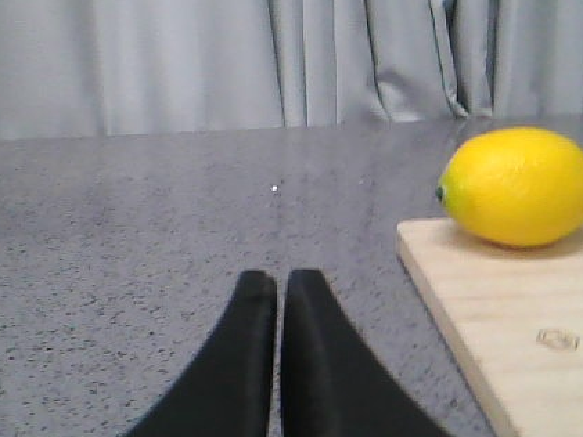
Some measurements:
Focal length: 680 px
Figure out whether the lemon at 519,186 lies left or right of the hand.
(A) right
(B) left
A
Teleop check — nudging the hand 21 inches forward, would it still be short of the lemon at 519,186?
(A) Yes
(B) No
B
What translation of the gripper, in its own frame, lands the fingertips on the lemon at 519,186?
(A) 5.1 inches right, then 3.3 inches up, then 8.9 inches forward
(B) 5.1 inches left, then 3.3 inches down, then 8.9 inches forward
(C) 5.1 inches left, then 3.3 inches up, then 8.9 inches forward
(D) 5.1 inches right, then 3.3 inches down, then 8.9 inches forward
D
